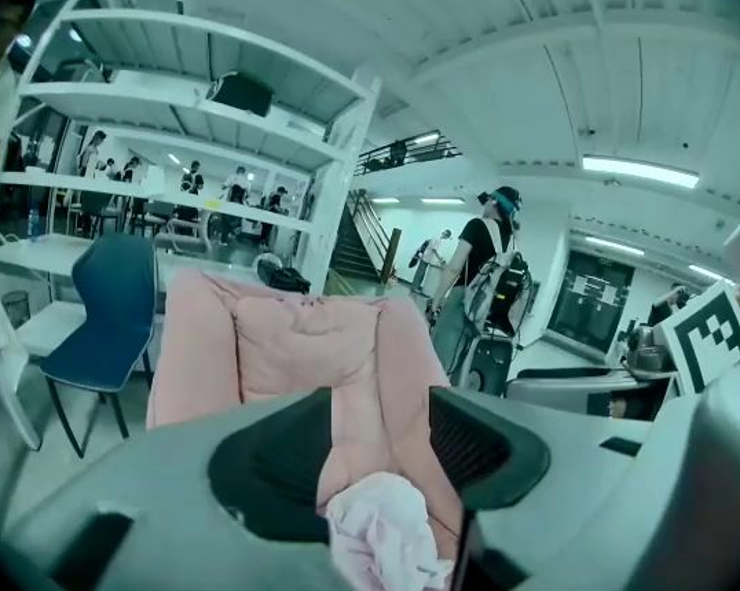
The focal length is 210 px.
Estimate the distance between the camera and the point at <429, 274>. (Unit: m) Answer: about 4.38 meters
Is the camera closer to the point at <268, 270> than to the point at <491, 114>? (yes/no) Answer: yes
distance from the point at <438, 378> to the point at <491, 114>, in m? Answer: about 2.71 meters
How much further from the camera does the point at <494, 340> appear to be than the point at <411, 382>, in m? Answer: about 0.40 meters
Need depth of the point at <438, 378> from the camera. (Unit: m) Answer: about 0.51 meters
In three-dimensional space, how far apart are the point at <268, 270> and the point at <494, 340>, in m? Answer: about 1.24 meters
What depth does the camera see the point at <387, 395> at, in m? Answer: about 0.52 meters
